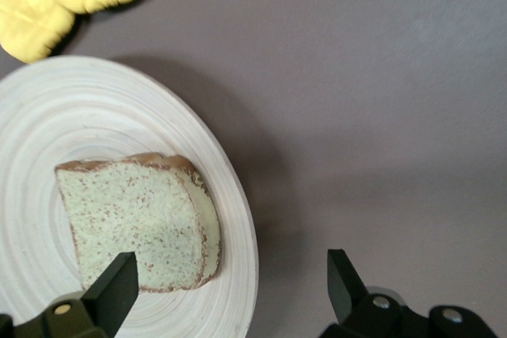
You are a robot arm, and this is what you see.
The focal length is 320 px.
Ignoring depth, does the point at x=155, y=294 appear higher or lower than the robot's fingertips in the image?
The point at x=155, y=294 is lower in the image.
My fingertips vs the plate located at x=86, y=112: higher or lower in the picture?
In the picture, the fingertips appear lower than the plate located at x=86, y=112.
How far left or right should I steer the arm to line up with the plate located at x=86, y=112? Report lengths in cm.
Roughly 12.7 cm left.
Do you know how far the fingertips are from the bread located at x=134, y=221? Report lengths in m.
Distance is 0.126 m.
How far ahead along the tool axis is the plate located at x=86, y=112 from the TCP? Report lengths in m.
0.112 m or so.
